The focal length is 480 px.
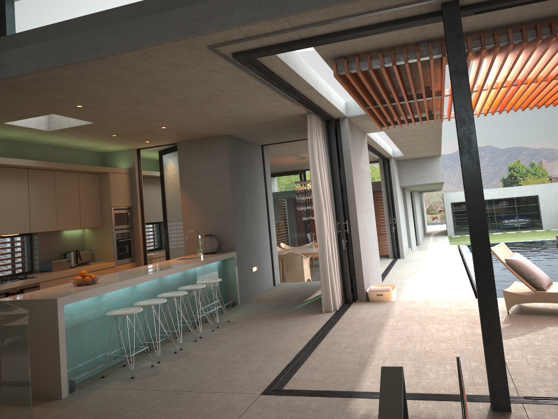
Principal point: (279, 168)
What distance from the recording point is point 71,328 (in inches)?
189

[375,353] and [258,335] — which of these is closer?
[375,353]

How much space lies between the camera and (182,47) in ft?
13.3

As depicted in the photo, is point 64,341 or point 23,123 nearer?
point 64,341

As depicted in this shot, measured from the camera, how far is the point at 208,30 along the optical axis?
3.77 metres

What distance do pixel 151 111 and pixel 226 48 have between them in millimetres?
2404

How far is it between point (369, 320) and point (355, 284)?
1.33 metres

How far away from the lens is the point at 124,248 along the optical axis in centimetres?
872

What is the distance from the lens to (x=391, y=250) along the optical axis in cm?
1553

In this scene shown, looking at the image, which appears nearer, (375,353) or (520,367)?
(520,367)

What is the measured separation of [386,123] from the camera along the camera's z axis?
8.00 m

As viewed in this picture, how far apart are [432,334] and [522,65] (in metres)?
3.07

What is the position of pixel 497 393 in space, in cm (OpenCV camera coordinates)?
(152, 156, 335)

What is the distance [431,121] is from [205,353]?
6066 mm

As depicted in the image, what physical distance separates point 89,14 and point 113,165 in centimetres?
512

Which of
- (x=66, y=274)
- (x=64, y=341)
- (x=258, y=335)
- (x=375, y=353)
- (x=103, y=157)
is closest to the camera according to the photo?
(x=64, y=341)

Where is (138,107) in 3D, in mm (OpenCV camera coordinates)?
(-1738, -765, 5963)

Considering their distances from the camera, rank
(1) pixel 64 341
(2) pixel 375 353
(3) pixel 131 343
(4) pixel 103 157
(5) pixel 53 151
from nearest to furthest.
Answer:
(1) pixel 64 341
(2) pixel 375 353
(3) pixel 131 343
(5) pixel 53 151
(4) pixel 103 157

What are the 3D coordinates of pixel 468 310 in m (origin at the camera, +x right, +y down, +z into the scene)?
(2.52, 1.88, 6.41)

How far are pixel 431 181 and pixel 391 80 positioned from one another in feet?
39.5

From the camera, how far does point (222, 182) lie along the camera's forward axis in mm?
8507

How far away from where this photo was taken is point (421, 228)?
29726 mm

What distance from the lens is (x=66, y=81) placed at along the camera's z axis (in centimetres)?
468
